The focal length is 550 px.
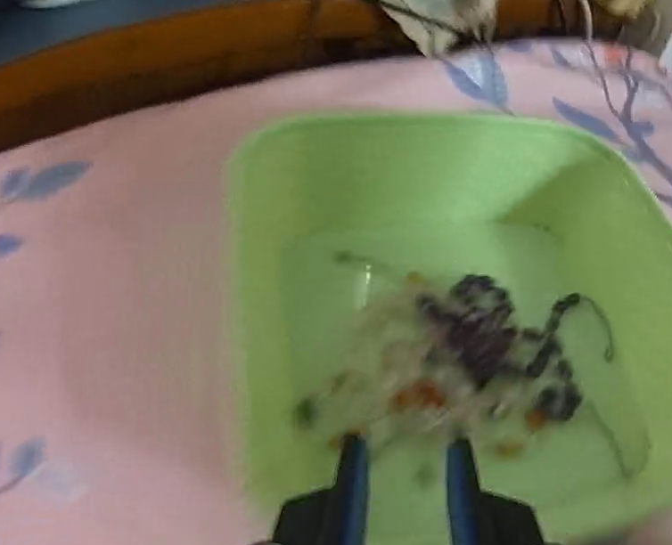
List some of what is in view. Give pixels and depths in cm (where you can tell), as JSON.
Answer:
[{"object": "purple bead string", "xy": [479, 322]}, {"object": "light green tray", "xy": [396, 149], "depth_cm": 22.4}]

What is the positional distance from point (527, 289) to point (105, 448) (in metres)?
0.18

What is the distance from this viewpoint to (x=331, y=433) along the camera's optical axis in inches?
7.15

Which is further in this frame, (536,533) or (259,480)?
(259,480)

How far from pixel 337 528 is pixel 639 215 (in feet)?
0.63

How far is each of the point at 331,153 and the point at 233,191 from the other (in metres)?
0.05

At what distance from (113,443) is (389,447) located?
9.8 cm

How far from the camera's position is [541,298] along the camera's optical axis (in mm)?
226

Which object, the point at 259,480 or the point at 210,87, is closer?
the point at 259,480

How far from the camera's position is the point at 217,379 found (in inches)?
7.73

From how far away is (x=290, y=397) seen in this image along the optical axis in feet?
0.61

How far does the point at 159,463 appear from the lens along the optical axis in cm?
17.4

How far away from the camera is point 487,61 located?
1.134ft

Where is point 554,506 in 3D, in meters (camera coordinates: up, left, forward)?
(-0.082, -0.076, 0.169)

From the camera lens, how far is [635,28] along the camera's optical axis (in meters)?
0.40

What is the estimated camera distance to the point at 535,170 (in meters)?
0.24

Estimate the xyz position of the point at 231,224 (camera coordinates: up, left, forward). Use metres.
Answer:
(0.016, 0.034, 0.174)

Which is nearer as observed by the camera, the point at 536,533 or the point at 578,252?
the point at 536,533
